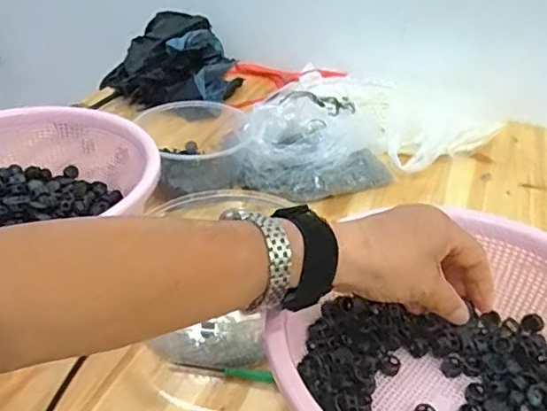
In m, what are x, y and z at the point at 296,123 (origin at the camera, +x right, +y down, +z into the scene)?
(0.031, -0.113, 0.768)

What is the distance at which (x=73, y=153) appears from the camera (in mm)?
761

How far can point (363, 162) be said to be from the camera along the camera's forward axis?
716 millimetres

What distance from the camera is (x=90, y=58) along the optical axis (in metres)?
1.768

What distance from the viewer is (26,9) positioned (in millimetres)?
1613

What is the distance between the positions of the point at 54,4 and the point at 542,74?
1.446 m

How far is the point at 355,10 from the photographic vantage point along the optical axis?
152.8 centimetres

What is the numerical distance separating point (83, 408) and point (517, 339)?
36.7 centimetres

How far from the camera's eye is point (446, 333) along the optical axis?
48.8 cm

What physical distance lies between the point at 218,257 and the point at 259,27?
1.360 metres

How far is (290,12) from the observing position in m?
1.531

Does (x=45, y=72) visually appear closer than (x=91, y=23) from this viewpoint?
No

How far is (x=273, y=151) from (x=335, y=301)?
260mm

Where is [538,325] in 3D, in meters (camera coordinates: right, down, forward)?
(0.231, 0.105, 0.486)

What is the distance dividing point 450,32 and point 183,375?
1375mm

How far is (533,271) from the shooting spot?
0.493 metres

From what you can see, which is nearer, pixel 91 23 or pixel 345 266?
pixel 345 266

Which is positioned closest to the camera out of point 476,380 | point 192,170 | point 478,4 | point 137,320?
point 137,320

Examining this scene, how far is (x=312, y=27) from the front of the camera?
1.565 metres

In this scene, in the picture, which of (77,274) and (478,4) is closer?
(77,274)

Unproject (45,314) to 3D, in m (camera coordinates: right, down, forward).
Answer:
(-0.109, 0.052, 0.267)

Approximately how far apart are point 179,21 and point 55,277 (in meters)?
0.762

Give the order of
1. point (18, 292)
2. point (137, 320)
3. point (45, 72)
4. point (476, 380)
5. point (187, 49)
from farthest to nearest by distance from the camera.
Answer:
1. point (45, 72)
2. point (187, 49)
3. point (476, 380)
4. point (137, 320)
5. point (18, 292)
